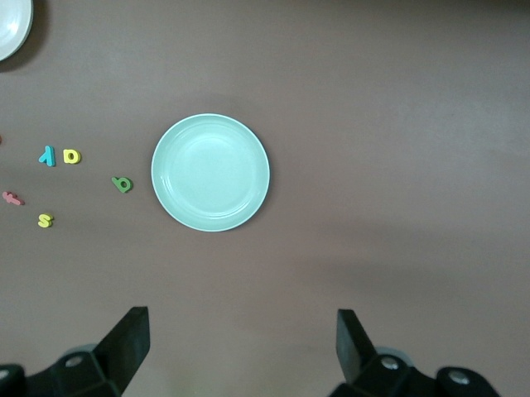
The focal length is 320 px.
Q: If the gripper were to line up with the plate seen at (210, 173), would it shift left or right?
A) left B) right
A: A) left
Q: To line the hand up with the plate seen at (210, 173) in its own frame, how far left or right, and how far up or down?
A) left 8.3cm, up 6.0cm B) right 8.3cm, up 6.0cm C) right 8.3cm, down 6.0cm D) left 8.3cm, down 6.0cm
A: A) left 8.3cm, up 6.0cm
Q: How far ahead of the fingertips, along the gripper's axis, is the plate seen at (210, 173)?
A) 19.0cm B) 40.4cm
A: B) 40.4cm
